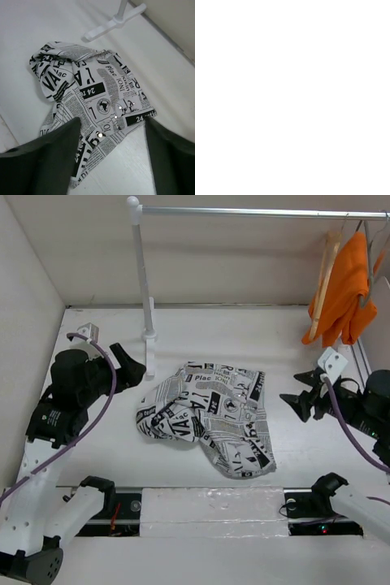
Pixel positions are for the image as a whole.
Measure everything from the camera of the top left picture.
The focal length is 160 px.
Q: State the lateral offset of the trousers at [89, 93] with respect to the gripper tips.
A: About 8 cm left, I think.
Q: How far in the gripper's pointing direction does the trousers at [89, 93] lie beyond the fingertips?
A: 24 cm along the approach axis.
